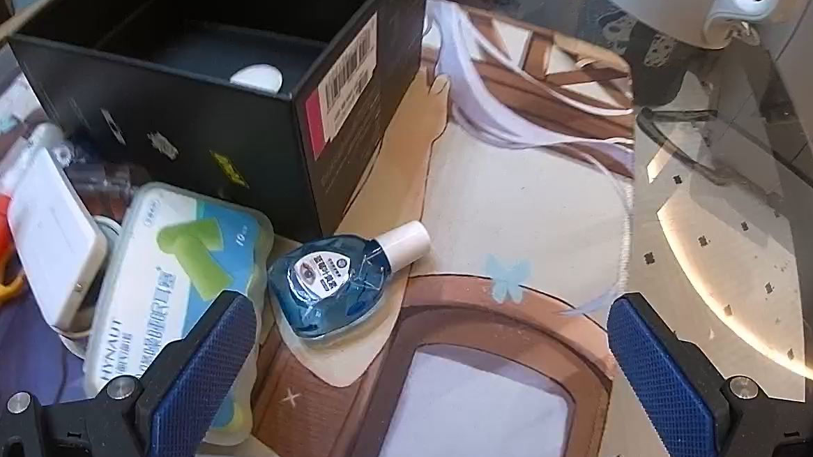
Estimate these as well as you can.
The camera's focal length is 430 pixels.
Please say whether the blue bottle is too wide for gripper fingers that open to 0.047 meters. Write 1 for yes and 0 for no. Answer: 0
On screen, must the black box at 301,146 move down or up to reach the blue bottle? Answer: down
